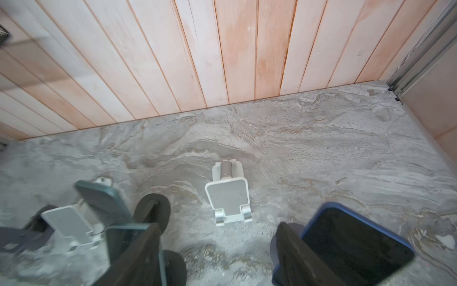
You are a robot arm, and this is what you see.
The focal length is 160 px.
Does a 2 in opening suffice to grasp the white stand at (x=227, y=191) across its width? No
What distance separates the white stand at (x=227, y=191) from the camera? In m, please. Looking through the camera, the white stand at (x=227, y=191) is about 0.252 m away.
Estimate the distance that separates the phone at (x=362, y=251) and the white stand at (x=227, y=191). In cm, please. Measured point to point, the phone at (x=362, y=251) and the white stand at (x=227, y=191) are 15.9 cm apart.
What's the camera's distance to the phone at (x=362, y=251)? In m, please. The phone at (x=362, y=251) appears at a camera distance of 0.147 m.
